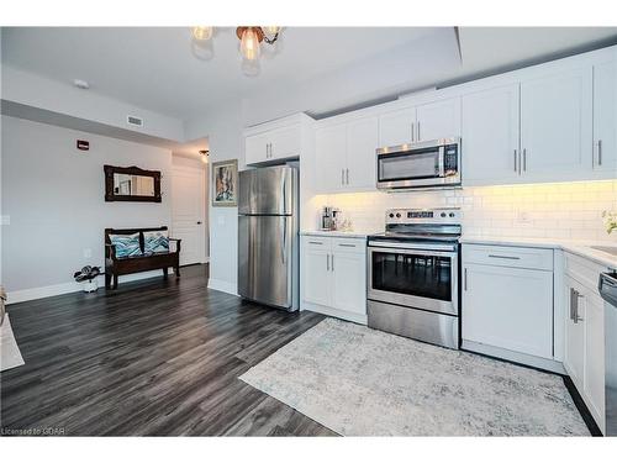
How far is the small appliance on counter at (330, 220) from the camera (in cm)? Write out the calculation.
Opposite edges: (330, 206), (330, 231)
Actual span ~ 32.0 cm
Apparent span = 231 - 206 = 25 px
Focal length ~ 270 px
Distance = focal length * actual span / apparent span = 270 * 32.0 / 25 = 345.6 cm
